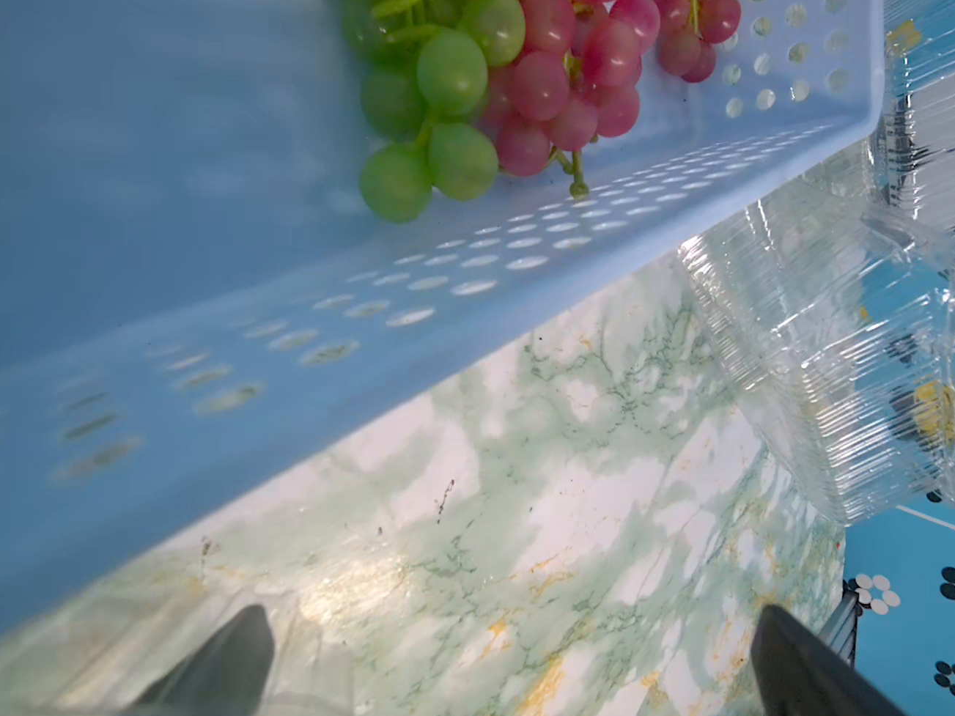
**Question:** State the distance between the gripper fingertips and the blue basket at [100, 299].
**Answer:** ~110 millimeters

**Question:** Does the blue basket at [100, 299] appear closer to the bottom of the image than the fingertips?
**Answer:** no

